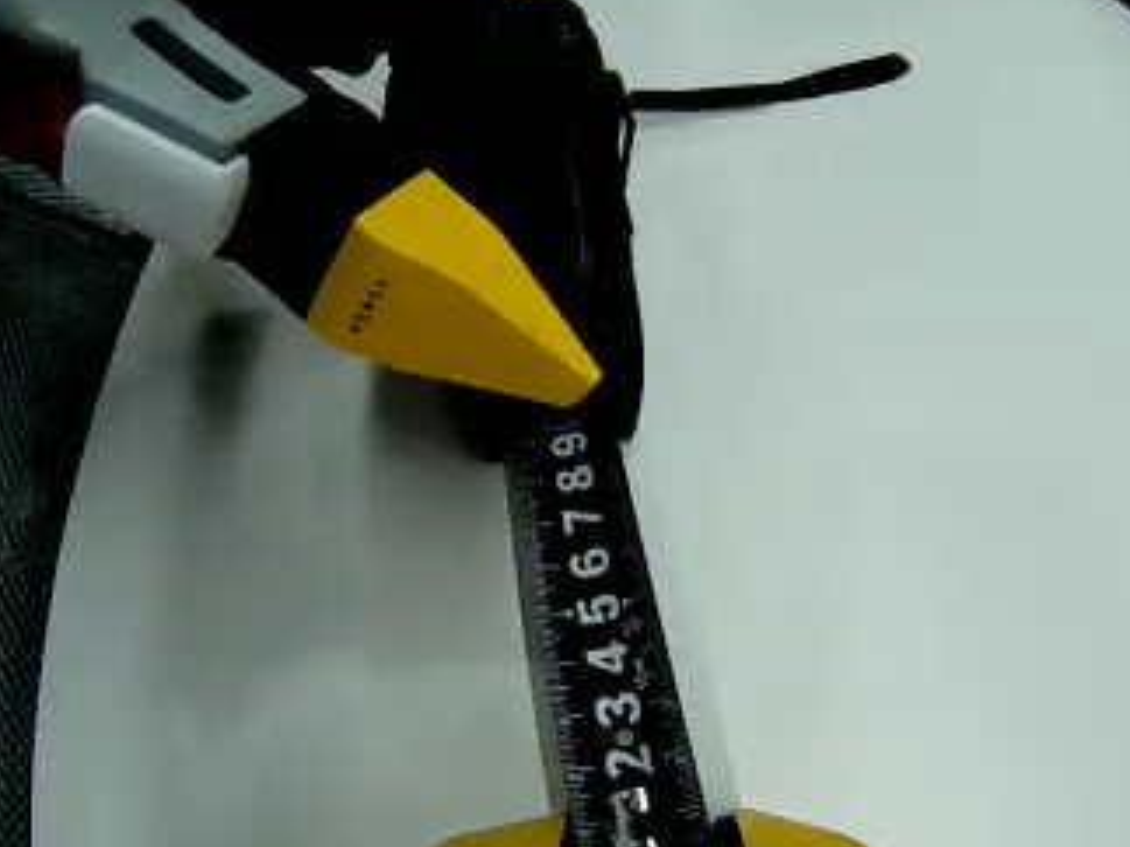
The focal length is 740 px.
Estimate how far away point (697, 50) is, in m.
0.277
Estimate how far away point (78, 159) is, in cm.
8.8
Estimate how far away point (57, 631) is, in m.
0.153
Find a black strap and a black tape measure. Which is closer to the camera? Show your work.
Black strap: pixel (890, 68), depth ~ 26.0 cm
Black tape measure: pixel (610, 701), depth ~ 11.6 cm
Comparison: 11.6 < 26.0
Answer: black tape measure
